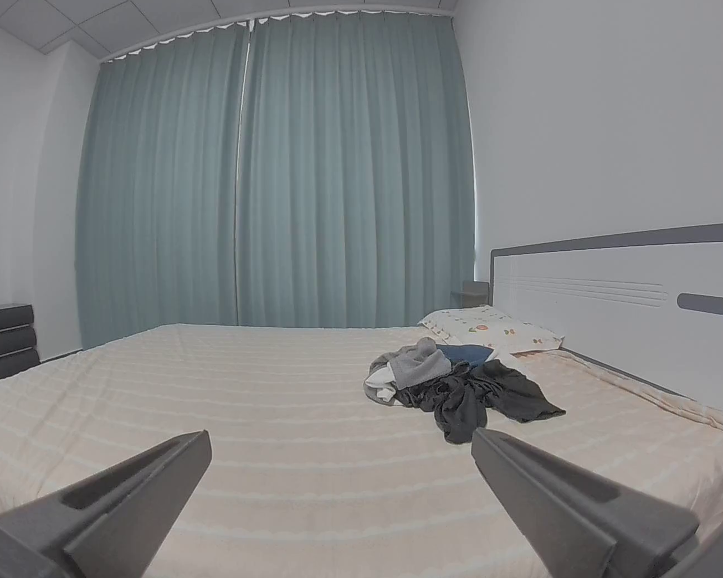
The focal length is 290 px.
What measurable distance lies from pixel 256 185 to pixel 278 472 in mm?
1922

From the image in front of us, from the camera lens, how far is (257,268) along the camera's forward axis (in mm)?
1947

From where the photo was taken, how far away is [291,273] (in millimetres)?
1962

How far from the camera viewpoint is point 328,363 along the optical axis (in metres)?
1.019

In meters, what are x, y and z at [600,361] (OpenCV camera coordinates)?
(0.829, 0.241, 0.817)

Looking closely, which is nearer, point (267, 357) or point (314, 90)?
point (267, 357)

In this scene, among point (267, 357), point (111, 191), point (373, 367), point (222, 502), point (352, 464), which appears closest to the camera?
point (222, 502)

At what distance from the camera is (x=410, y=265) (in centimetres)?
200.6

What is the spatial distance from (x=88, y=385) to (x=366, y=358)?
3.119ft

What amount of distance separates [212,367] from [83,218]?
232.1 centimetres

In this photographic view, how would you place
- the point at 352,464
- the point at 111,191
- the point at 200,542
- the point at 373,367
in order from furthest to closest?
the point at 111,191
the point at 373,367
the point at 352,464
the point at 200,542

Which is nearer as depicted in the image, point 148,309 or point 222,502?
point 222,502

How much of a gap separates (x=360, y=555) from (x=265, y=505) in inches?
6.19

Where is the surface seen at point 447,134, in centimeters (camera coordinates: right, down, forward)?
(64.2, -113.0, 194.2)

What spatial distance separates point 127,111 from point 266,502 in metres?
3.030

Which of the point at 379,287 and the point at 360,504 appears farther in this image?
the point at 379,287

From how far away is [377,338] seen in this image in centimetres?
142.1

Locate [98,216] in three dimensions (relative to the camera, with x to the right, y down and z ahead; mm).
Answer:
(-2232, -640, 1841)

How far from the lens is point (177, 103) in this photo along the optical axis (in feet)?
5.971

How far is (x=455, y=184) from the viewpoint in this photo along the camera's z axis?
1.979 m

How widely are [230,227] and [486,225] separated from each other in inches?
69.27

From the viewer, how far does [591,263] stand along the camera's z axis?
0.880m

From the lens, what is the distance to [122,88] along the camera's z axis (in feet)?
5.801
